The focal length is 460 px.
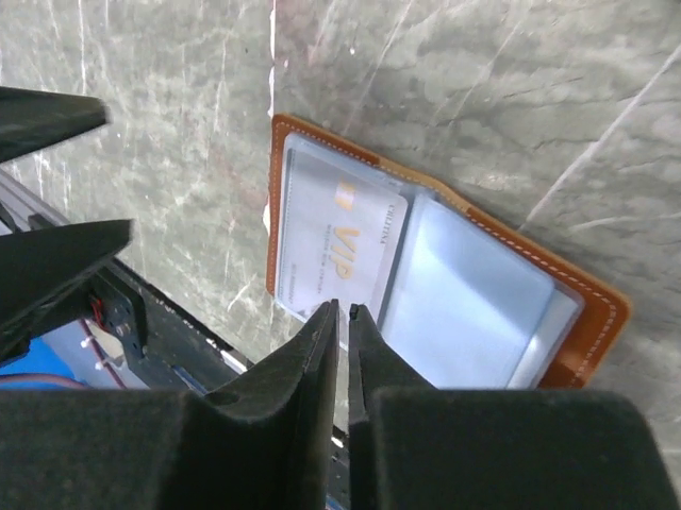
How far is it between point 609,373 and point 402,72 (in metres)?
0.127

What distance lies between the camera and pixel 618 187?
0.429ft

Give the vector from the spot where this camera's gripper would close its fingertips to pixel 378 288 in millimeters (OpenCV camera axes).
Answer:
(15, -4, 45)

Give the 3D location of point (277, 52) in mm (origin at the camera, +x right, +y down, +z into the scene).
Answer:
(-27, -87, 198)

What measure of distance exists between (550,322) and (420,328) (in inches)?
2.09

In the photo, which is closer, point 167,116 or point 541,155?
point 541,155

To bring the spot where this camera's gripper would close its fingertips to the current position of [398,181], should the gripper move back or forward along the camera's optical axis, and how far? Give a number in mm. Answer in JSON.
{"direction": "forward", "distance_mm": 22}

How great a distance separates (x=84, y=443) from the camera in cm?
3.2

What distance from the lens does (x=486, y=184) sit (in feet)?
0.516

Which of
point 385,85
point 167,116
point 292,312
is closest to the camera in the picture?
point 385,85

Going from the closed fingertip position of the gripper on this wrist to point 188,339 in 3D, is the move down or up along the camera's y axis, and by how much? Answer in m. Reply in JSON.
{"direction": "down", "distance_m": 0.048}

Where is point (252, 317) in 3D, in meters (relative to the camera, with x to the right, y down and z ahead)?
(-0.054, 0.039, 0.291)

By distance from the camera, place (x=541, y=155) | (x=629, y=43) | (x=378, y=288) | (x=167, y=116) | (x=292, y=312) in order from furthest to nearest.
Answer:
(x=167, y=116), (x=292, y=312), (x=378, y=288), (x=541, y=155), (x=629, y=43)

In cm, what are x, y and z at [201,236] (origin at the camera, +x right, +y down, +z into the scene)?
(-8.8, -1.2, 29.6)

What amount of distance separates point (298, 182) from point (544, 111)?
0.337ft

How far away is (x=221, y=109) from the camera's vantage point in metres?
0.237

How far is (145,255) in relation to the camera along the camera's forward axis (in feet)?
1.185

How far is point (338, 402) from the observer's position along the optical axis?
7.0cm

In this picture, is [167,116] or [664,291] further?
[167,116]

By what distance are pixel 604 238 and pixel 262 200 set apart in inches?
6.37

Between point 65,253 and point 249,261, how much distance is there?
0.359ft

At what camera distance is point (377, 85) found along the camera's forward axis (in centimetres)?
17.1

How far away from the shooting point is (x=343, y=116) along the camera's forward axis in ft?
0.614

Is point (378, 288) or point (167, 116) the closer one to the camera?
point (378, 288)

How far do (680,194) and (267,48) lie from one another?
165 millimetres

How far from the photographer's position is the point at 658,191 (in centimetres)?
12.4

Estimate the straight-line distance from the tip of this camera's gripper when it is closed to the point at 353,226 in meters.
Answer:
0.051
